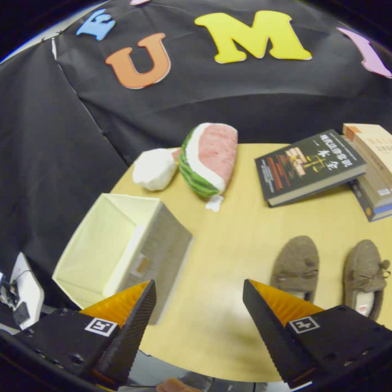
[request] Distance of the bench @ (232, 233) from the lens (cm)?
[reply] Roughly 40.4 cm.
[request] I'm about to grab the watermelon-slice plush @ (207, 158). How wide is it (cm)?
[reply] roughly 14.8 cm
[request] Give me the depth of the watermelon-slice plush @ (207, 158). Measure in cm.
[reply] The watermelon-slice plush @ (207, 158) sits about 43.3 cm away.
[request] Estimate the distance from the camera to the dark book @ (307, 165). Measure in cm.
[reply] The depth is 36.3 cm.
